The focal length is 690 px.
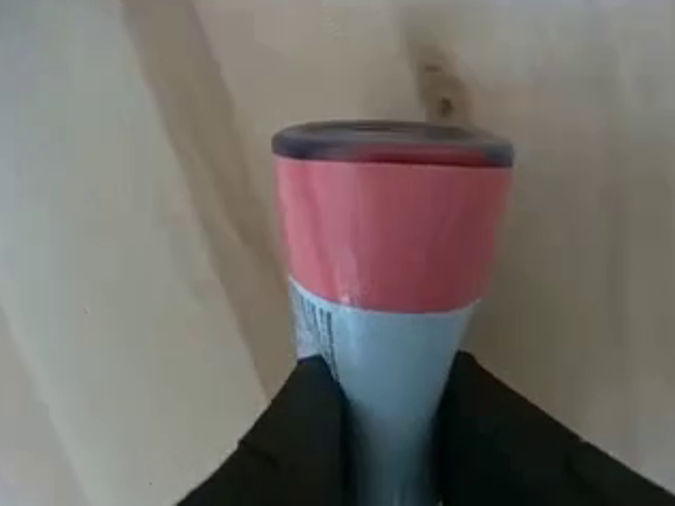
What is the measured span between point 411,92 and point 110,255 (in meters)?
0.057

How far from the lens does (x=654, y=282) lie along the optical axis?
0.108m

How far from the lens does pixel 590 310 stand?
110 millimetres

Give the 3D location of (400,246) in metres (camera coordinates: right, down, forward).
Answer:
(0.007, -0.001, 0.073)

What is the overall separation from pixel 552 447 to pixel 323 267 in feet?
0.102

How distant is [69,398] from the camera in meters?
0.125

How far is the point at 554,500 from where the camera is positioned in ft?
0.206

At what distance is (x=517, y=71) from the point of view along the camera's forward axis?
10.5cm

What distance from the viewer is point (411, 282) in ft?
0.246

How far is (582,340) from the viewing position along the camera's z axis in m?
0.111

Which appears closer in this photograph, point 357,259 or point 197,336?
point 357,259

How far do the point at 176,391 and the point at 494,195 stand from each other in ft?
0.238

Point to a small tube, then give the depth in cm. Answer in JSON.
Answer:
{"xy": [385, 255], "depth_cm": 7.3}

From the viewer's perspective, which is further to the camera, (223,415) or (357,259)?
(223,415)

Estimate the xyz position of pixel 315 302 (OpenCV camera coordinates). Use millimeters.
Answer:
(-3, 6, 81)

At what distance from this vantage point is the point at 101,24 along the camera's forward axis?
11.0cm

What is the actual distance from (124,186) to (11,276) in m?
0.027
